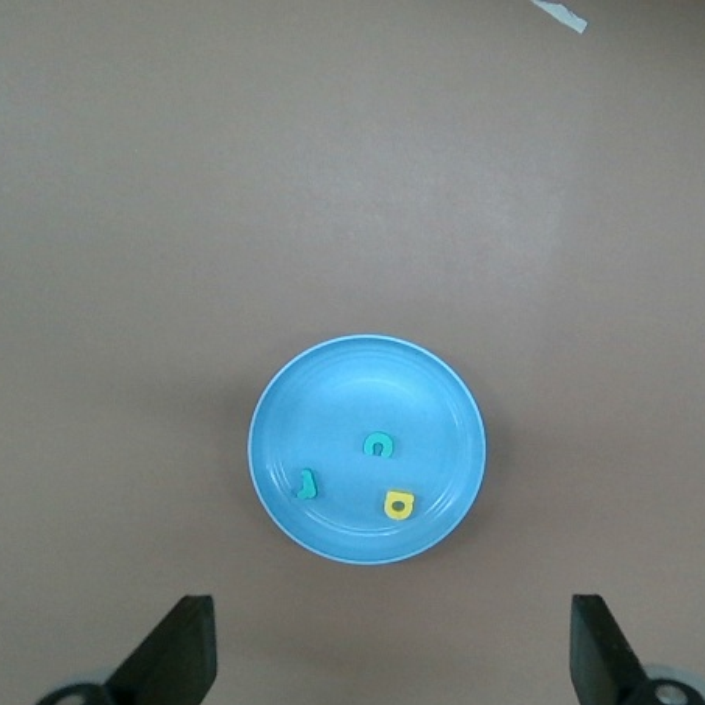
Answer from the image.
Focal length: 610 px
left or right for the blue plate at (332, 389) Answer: left
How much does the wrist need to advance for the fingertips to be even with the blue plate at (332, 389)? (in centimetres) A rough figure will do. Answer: approx. 36 cm
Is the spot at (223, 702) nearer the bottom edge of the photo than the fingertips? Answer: yes
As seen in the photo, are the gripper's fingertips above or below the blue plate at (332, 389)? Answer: below
